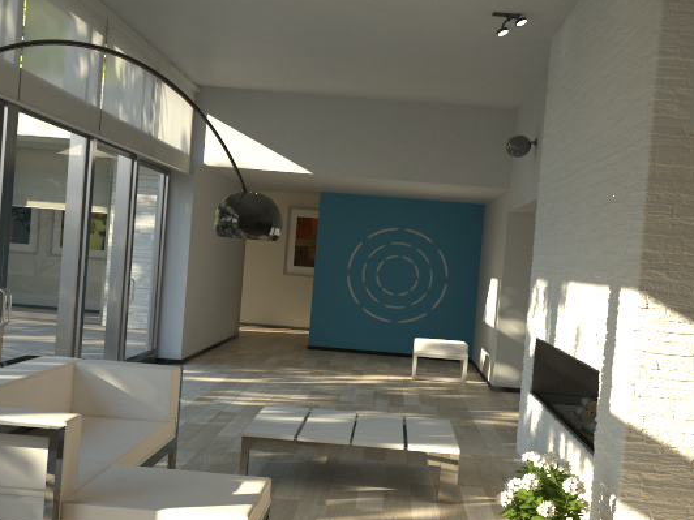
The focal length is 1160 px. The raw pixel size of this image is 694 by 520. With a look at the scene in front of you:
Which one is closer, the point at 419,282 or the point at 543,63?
the point at 543,63

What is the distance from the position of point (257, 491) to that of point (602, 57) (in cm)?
311

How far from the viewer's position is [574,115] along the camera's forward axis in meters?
7.02

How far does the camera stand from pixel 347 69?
423 inches

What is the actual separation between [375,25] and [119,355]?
13.2ft

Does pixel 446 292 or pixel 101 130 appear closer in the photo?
pixel 101 130

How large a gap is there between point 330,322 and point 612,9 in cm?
1041

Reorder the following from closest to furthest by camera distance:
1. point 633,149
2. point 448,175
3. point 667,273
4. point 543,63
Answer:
1. point 667,273
2. point 633,149
3. point 543,63
4. point 448,175

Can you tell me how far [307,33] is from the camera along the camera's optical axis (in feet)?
29.9

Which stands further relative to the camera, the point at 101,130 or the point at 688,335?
the point at 101,130

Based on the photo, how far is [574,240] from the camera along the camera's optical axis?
21.6 ft

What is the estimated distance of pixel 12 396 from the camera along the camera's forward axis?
5.17 metres

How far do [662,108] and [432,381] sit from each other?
849cm

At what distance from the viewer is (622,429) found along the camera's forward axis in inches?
190

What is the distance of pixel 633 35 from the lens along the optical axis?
5.38m

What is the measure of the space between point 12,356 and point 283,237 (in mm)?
12630

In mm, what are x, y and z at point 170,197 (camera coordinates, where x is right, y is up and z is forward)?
(-1929, 681, 12672)

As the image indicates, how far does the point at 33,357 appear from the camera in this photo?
6.31m

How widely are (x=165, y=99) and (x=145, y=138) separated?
845mm

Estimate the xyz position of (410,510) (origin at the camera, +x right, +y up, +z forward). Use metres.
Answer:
(0.34, -1.34, 6.17)

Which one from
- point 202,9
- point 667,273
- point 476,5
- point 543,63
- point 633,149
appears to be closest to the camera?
point 667,273

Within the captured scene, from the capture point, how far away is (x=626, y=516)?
15.8 ft

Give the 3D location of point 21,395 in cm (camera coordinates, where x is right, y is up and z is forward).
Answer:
(-149, -62, 530)
